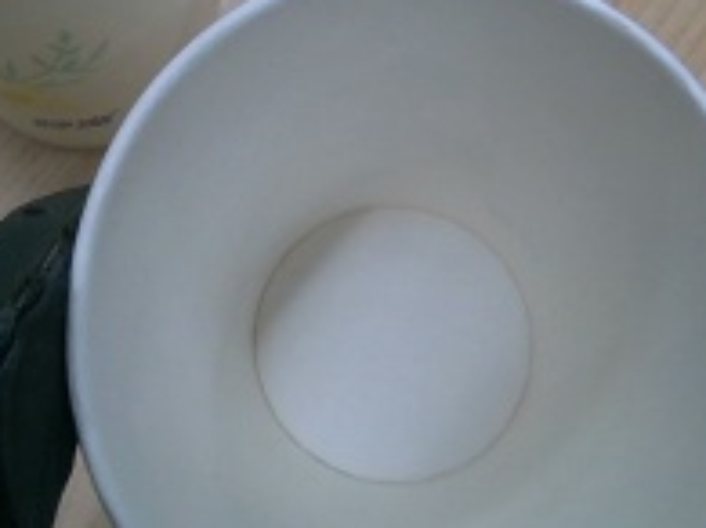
(1) Where along the depth axis is the surface at (x=316, y=443), counting from the camera?
A. 13.8 cm
B. 35.1 cm
C. 22.0 cm
D. 56.0 cm
Solution: A
(2) Which one is farther, camera-wise: the surface at (x=374, y=171) or the surface at (x=682, y=399)?
A. the surface at (x=682, y=399)
B. the surface at (x=374, y=171)
Solution: B
(3) What is the distance between the camera and the surface at (x=9, y=258)?
A. 4.3 cm
B. 7.8 cm
C. 14.0 cm
Solution: B
(4) Do you think the surface at (x=653, y=92) or the surface at (x=284, y=352) is closer to the camera?
A. the surface at (x=284, y=352)
B. the surface at (x=653, y=92)
Solution: B
(5) What's the range from the camera to the surface at (x=229, y=222)?
A. 40.6 cm
B. 21.5 cm
C. 11.3 cm
D. 6.0 cm
Solution: C
